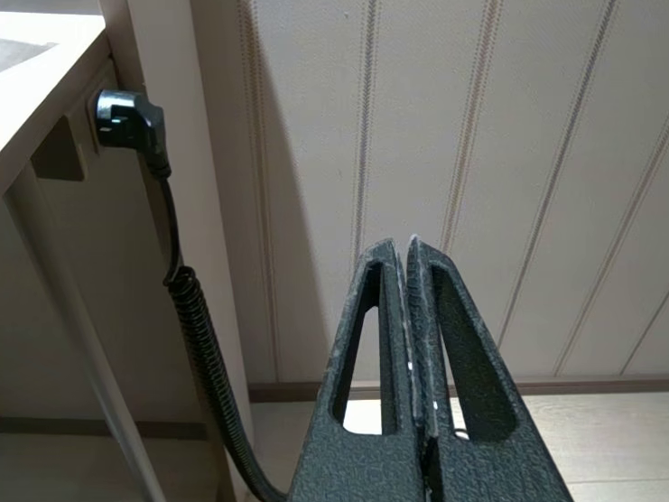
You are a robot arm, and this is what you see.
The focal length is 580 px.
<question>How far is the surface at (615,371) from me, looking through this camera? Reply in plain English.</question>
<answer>The estimated depth of the surface at (615,371) from the camera is 98.7 centimeters.</answer>
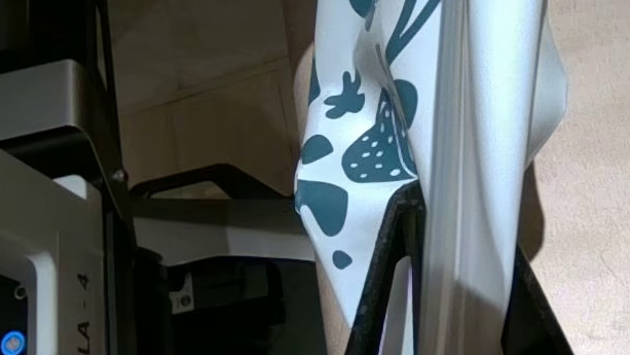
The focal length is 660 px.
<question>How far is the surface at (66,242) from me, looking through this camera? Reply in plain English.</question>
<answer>The estimated depth of the surface at (66,242) from the camera is 40.5 centimeters.</answer>
